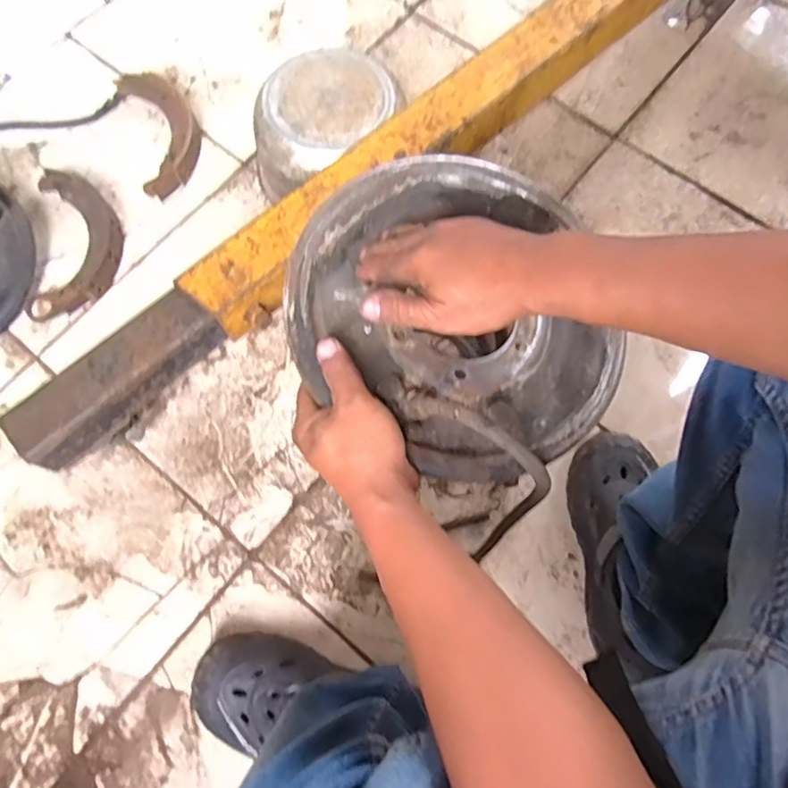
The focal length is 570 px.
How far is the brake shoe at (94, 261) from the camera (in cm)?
81.0
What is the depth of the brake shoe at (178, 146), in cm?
86.8
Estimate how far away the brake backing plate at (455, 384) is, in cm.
45.0
